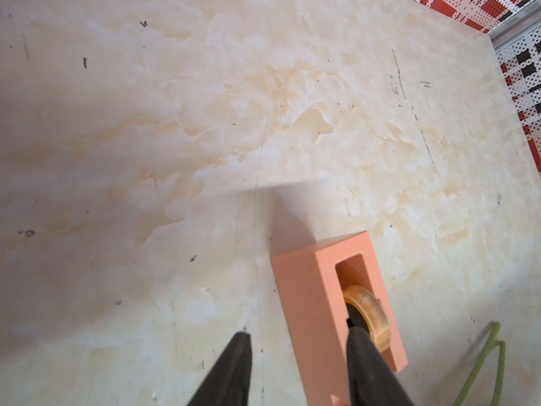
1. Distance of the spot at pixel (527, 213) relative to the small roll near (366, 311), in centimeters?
Around 44.5 centimeters
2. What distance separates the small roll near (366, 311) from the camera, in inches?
Around 5.6 inches
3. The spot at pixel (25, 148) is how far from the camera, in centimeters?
Around 15.0 centimeters
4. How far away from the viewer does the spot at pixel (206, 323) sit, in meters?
Around 0.167 meters
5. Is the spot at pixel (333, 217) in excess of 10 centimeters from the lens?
Yes
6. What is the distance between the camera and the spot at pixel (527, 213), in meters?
Around 0.395 meters
